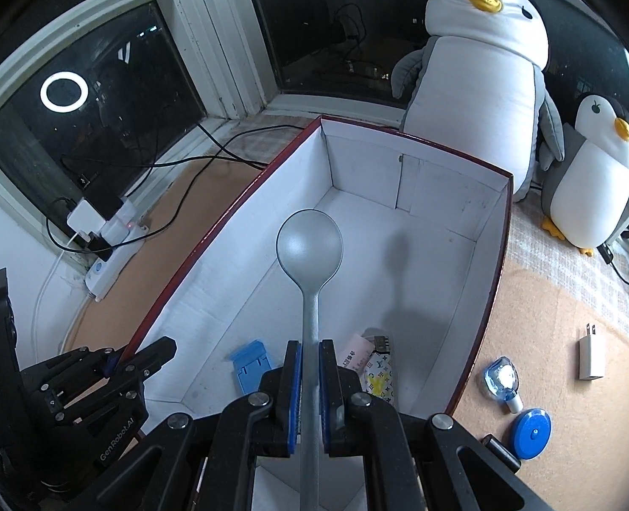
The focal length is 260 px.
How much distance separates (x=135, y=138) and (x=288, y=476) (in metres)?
0.536

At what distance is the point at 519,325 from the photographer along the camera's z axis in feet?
0.648

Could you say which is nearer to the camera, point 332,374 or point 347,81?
point 332,374

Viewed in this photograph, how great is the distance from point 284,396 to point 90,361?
16.2cm

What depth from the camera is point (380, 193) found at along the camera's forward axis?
0.936 ft

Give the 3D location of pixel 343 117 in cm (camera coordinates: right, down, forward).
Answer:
(5.1, -24.3, 41.1)

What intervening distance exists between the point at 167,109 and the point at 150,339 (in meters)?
0.441

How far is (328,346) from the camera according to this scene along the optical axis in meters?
0.112

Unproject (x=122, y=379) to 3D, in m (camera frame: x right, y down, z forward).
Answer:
(-0.119, 0.073, 0.116)

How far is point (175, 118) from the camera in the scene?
41.0cm

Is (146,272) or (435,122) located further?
(146,272)

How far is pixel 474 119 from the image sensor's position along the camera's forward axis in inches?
7.82

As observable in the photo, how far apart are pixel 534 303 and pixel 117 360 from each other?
1.267ft

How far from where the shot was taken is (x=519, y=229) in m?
0.256

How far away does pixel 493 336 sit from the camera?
19.9 cm

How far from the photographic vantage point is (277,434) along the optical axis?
60 mm

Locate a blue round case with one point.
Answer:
(531, 434)

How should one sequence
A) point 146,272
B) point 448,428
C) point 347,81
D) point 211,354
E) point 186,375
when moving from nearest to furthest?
point 448,428 < point 186,375 < point 211,354 < point 146,272 < point 347,81

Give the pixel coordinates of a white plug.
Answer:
(591,353)
